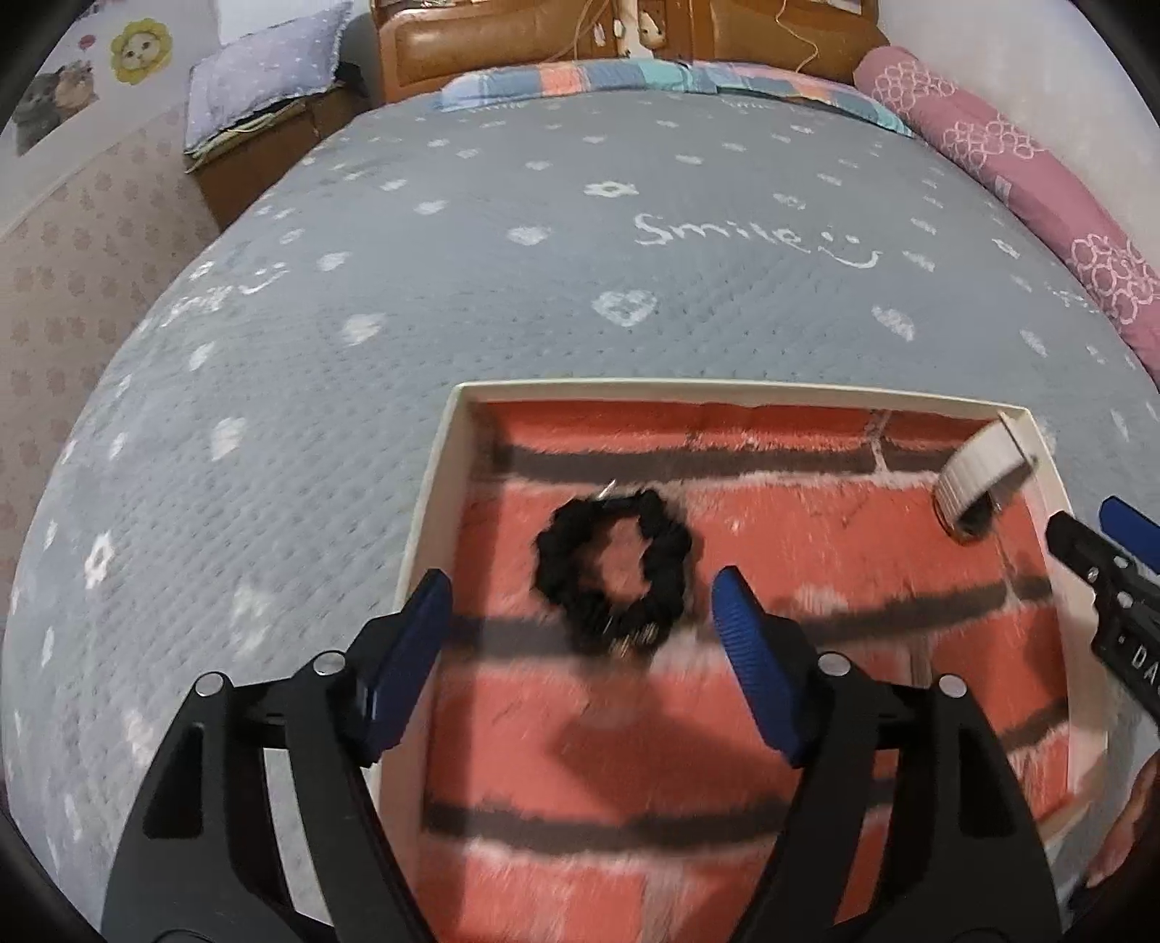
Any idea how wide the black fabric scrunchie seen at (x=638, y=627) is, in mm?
roughly 53 millimetres

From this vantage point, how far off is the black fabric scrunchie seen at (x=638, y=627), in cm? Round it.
roughly 15 centimetres

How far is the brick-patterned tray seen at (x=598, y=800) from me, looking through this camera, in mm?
roughly 125 millimetres

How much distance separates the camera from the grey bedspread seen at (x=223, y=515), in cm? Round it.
roughly 20 centimetres

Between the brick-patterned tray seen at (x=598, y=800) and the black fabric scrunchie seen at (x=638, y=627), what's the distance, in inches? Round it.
roughly 3 inches

